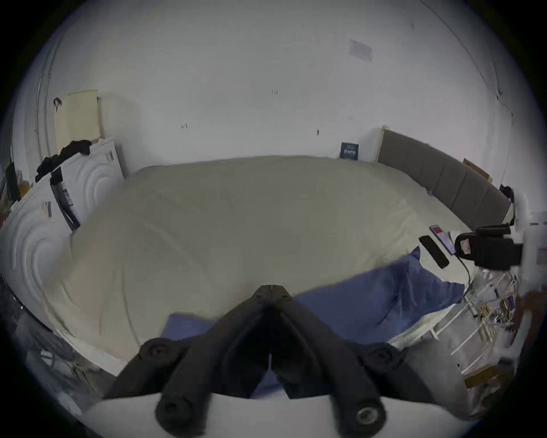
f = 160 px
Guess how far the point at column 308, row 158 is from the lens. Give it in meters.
1.049 m.
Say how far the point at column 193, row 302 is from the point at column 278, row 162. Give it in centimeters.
86.3 cm.
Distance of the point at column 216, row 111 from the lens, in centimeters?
88.9 cm.
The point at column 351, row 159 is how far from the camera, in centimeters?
117.0 cm.
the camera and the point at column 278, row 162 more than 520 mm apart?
Yes.
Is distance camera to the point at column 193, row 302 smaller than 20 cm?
No.
